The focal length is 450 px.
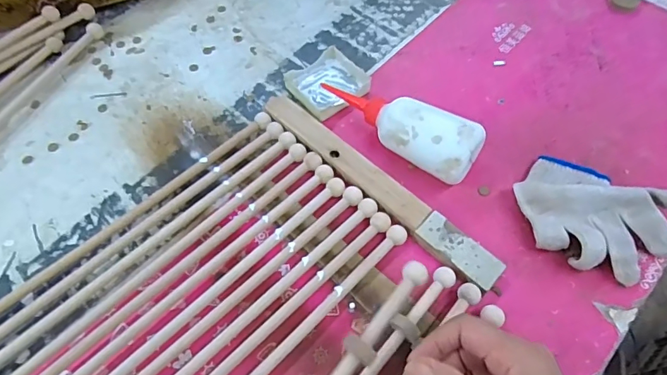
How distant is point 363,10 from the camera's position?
583 millimetres

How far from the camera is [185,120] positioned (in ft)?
1.647

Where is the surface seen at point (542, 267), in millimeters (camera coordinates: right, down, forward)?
(192, 73, 412)

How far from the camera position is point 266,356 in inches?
14.96

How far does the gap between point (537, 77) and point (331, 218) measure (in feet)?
0.985

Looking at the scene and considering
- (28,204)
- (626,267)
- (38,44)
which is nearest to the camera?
(626,267)

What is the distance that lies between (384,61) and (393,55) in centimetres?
1.5

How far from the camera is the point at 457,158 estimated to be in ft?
1.355

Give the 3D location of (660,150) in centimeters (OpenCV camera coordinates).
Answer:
(34.5, -3.9, 47.3)

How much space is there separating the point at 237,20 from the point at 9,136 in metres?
0.293

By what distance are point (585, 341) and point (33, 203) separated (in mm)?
534

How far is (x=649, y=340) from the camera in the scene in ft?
3.266

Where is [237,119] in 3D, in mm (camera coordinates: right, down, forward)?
(-108, -77, 505)

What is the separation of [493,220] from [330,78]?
0.798 feet

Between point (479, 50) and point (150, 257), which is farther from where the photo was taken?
point (479, 50)

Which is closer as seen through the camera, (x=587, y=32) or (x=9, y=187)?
(x=9, y=187)

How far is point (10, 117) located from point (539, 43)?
0.623 m

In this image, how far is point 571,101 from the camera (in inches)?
20.00

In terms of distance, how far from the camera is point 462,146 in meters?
0.412

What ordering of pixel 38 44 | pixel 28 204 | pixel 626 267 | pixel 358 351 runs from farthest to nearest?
pixel 38 44
pixel 28 204
pixel 626 267
pixel 358 351

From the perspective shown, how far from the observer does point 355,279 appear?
405 millimetres

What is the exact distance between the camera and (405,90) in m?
0.517

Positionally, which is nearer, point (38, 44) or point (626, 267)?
point (626, 267)
